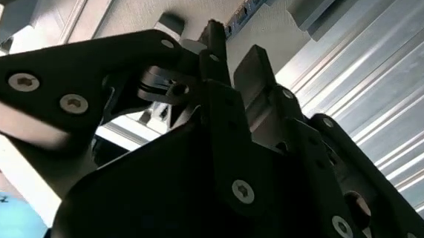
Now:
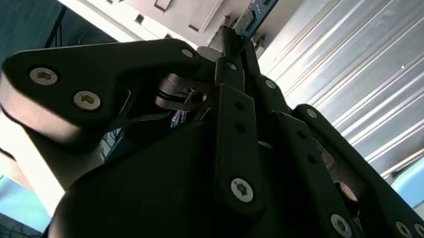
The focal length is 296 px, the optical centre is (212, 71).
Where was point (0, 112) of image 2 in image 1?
on the gripper
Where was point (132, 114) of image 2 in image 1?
on the gripper
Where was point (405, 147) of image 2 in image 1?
out of view
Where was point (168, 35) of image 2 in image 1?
hidden
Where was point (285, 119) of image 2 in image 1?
on the gripper
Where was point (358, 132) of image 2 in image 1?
hidden
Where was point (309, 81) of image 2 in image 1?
hidden
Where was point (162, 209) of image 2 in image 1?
on the gripper
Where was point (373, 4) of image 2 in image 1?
[405, 40]
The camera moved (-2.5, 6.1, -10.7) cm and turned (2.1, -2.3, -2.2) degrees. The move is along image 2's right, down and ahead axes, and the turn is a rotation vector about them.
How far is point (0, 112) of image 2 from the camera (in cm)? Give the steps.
In image 1: it moves with the camera, so can't triangulate
Estimated depth ≈ 7.7 cm
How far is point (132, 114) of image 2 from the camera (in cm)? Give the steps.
In image 1: it moves with the camera, so can't triangulate
Estimated depth ≈ 10.5 cm
